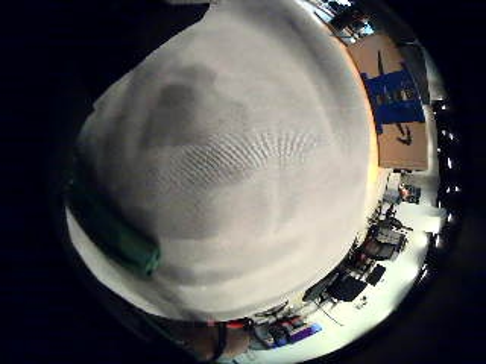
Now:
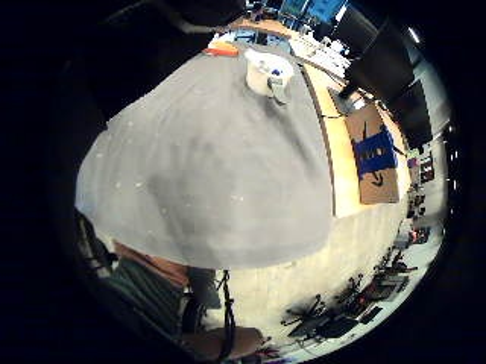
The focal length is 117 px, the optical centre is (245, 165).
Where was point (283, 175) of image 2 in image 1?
[272, 151]
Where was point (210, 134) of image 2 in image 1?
out of view
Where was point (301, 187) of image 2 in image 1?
[332, 180]
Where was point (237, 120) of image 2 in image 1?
out of view
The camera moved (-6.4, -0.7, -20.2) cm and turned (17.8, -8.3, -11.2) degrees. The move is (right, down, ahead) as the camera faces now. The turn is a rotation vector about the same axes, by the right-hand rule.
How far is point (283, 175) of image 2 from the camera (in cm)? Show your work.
Match in image 1: (272, 151)
Lens distortion: small
With the camera's turn undone = (272, 151) rotated by (-17.8, 8.3, 11.2) degrees = (290, 195)
Shift in y = 195 - 175 = 20 px
Pixels from centre = 195 - 165 = 30 px
Depth = (focal length * move down - pixels from centre * move ahead) / shift = (117 * (-0.7) - 30 * (-20.2)) / 20 = (-81.9 - (-606)) / 20 = 524.1 / 20 = 26.2 cm
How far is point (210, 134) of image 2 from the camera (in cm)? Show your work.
Match in image 1: out of view, so can't triangulate
Estimated depth: about 26.4 cm
